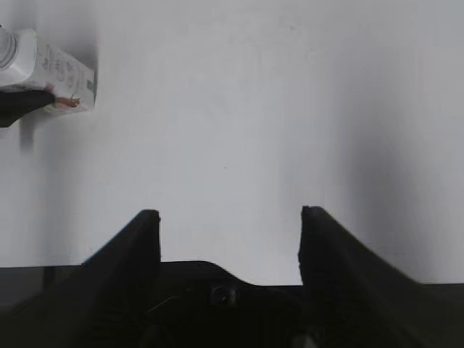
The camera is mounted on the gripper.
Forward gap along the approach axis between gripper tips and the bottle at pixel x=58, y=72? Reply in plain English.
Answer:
The approach depth from the fingertips to the bottle at pixel x=58, y=72 is about 11.0 inches.
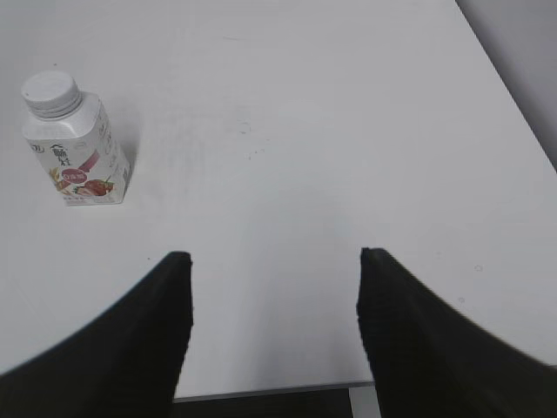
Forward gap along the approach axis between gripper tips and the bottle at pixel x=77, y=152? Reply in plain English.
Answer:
The approach depth from the fingertips to the bottle at pixel x=77, y=152 is about 9.8 inches.
